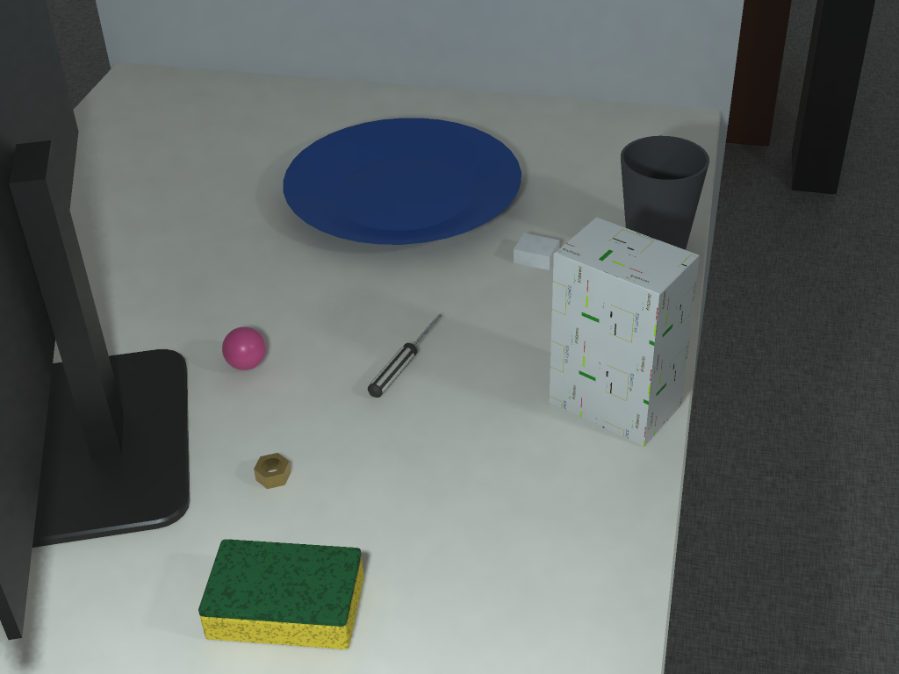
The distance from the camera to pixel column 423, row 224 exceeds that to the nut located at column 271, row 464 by 27.5 centimetres.
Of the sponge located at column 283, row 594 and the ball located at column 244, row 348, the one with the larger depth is the ball.
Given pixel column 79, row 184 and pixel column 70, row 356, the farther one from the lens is pixel column 79, row 184.
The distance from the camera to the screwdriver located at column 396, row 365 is 110.0 centimetres.
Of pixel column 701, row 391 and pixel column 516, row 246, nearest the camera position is pixel column 516, row 246.
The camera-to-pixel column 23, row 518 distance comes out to 77.1 centimetres.
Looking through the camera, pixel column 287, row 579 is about 88.8 centimetres away.
